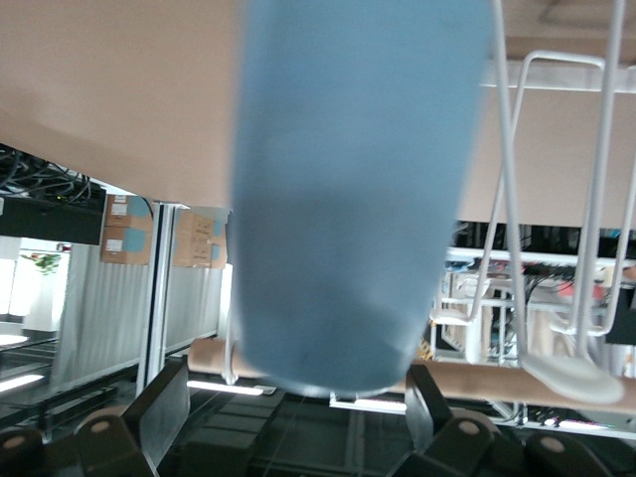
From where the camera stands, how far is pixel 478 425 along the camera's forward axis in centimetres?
10.6

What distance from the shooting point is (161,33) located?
0.742 feet

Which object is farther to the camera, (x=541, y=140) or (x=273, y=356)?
(x=541, y=140)

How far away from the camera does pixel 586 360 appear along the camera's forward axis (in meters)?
0.12

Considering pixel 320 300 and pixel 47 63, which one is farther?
pixel 47 63

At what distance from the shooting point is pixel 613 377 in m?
0.12

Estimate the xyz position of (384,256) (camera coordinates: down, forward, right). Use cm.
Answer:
(0.4, 10.6, 1.7)

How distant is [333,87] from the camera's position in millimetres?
94

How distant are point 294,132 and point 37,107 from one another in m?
0.38

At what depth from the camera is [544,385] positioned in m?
0.15

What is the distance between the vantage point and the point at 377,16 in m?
0.09

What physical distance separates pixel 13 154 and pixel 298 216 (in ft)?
1.94

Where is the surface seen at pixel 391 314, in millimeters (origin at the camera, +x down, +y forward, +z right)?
(21, 112, 20)

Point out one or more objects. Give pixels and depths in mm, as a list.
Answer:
- rod (516,384): 147 mm
- cup (348,199): 101 mm

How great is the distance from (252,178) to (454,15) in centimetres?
6.7

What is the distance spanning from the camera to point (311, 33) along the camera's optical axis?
0.09 m

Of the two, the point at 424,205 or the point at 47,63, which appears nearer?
the point at 424,205

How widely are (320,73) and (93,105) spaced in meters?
0.33
